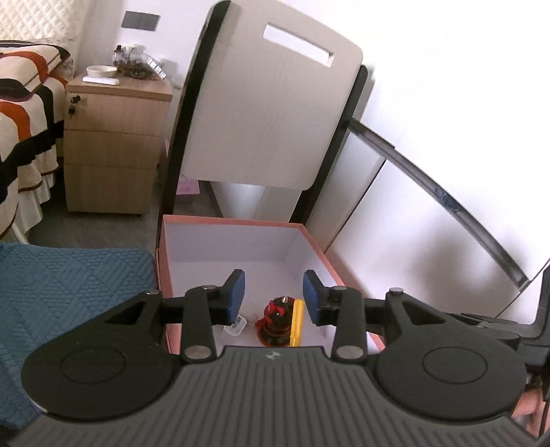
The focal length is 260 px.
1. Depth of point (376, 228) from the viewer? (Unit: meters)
0.471
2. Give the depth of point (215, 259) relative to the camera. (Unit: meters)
0.528
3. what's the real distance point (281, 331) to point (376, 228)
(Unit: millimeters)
261
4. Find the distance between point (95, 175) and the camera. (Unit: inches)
32.6
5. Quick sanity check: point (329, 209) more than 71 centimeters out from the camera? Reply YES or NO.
NO
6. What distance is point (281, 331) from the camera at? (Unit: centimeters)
40.1
